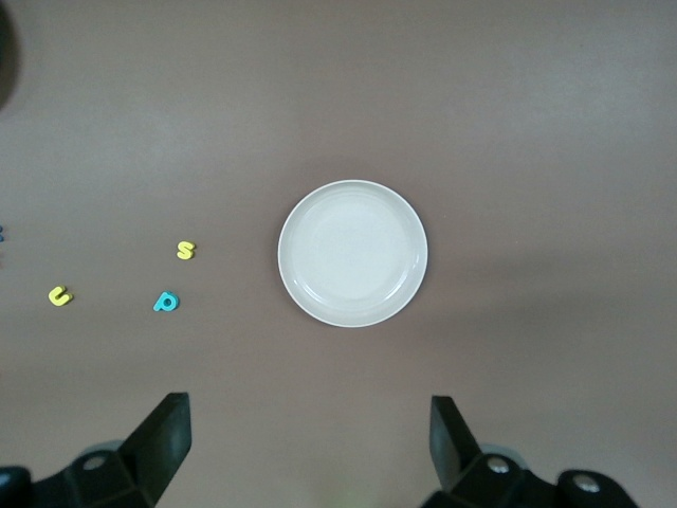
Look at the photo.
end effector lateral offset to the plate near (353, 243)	right 1.3 in
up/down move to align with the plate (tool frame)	up 1.2 in
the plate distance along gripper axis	15.8 in
